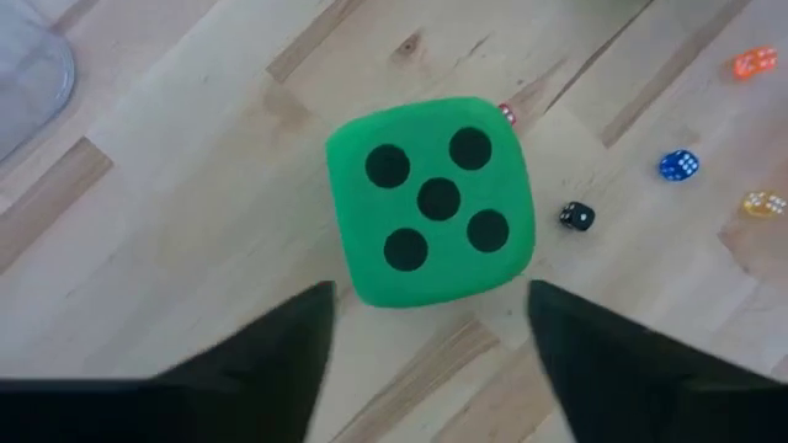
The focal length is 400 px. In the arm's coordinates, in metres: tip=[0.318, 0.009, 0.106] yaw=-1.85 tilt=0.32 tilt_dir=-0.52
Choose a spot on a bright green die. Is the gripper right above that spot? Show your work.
Bright green die: pixel (430, 202)
Spot straight below the gripper: (415, 270)
Gap right in the picture ≈ 0.006 m
Gap up in the picture ≈ 0.026 m
Picture right, in the arm's axes = (cos(yaw), sin(yaw)) = (cos(-1.85), sin(-1.85)) = (-0.276, -0.961)
Picture up, in the arm's axes = (-sin(yaw), cos(yaw)) = (0.961, -0.276)
Move = gap right × picture right + gap up × picture up = 0.006 × (-0.276, -0.961) + 0.026 × (0.961, -0.276) = (0.023, -0.013) m
Target = tip + move = (0.318, 0.009) + (0.023, -0.013) = (0.341, -0.004) m
Distance to move = √(0.023² + (-0.013)²) = 0.026 m
Lined up (within 0.02 m)? 0.026 ≥ 0.02, so no
